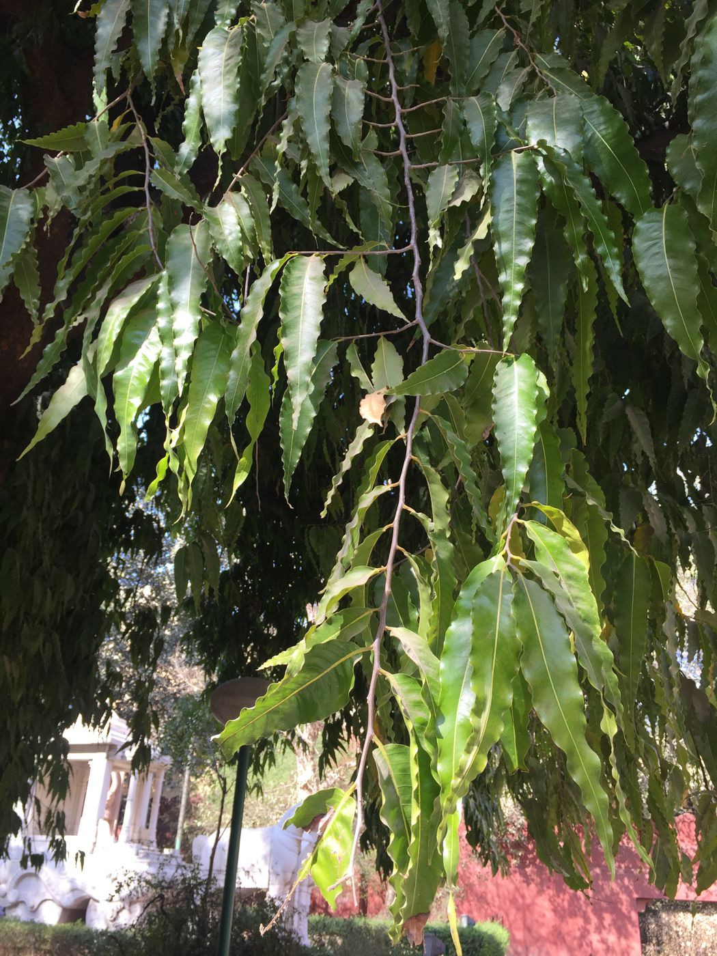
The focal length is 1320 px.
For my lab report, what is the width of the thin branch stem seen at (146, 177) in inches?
Something like 0.1 inches.

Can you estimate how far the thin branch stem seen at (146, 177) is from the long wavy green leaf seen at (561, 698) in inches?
The distance is about 17.5 inches.

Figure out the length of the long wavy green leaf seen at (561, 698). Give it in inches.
Estimated 7.8 inches.

